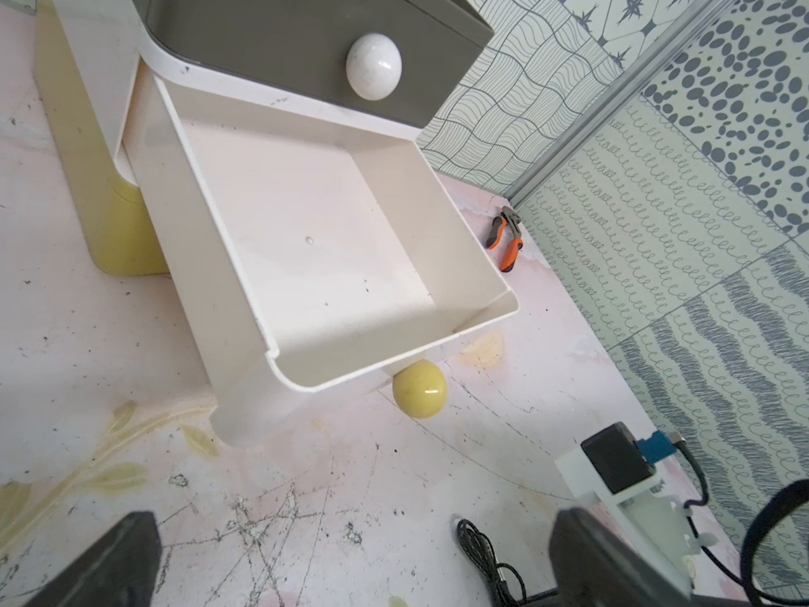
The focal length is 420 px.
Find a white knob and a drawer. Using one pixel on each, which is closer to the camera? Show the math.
White knob: pixel (373, 57), depth ≈ 20.6 cm
Drawer: pixel (336, 278), depth ≈ 26.8 cm
Compare the depths: 20.6 < 26.8
Closer to the camera: white knob
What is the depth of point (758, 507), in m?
0.588
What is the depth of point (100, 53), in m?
0.217
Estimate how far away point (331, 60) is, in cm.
21.4
